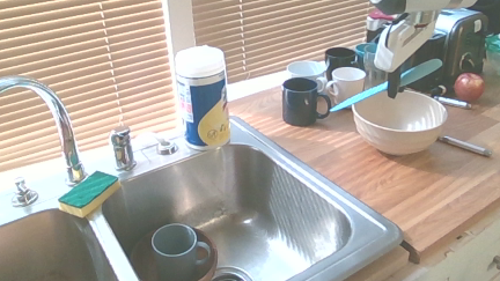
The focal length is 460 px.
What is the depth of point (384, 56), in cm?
80.3
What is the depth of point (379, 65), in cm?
81.7
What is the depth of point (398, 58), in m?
0.822
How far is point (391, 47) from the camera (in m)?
0.790
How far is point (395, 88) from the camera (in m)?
0.907
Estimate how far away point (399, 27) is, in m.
0.801
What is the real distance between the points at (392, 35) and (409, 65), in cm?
14.9
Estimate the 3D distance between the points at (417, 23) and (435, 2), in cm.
12.1
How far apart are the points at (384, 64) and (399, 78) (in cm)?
10.3
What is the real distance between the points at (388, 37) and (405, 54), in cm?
8.1
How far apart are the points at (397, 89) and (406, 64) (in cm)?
5.3
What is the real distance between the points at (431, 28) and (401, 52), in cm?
13.7
